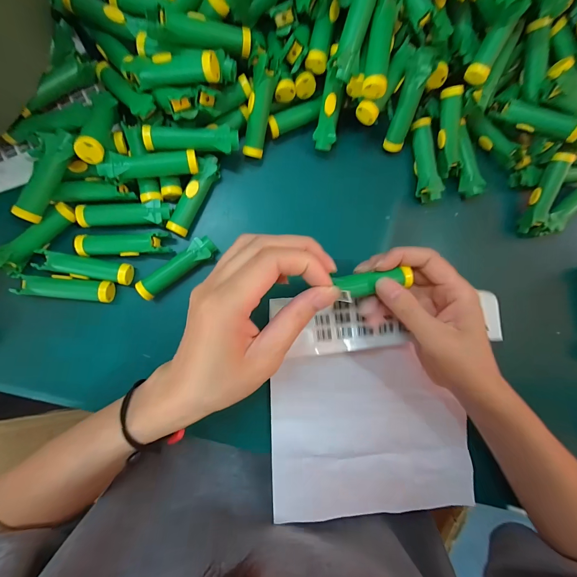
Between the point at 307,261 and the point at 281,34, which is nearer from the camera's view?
the point at 307,261

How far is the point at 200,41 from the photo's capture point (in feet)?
0.78

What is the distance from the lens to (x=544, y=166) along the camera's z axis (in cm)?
30.1

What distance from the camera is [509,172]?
0.32 metres

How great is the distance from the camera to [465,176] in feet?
0.99

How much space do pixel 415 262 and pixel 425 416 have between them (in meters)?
0.19

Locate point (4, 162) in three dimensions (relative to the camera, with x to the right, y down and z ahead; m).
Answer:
(-0.266, -0.119, 0.272)

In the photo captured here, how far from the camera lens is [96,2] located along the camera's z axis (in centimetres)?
25.0

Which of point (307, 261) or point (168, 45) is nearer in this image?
point (307, 261)

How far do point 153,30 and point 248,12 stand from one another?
80 mm

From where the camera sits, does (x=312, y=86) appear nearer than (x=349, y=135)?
Yes

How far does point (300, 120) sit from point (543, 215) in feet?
0.89

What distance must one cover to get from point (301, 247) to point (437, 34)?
23.3 cm

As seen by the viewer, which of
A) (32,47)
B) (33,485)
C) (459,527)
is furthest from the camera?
(459,527)

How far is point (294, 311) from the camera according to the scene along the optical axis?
0.18 metres

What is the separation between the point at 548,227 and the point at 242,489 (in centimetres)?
43.1

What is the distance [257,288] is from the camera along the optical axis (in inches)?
6.45

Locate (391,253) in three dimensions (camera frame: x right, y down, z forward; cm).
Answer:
(7.9, -2.7, 22.2)

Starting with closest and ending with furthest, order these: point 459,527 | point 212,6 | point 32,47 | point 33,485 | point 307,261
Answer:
point 307,261
point 33,485
point 212,6
point 32,47
point 459,527

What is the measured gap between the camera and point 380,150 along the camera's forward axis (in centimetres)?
30.3

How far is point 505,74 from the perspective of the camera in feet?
0.97

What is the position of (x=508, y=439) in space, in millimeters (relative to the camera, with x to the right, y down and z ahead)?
(181, 124, 238)

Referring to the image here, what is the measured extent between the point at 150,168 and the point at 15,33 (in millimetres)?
148
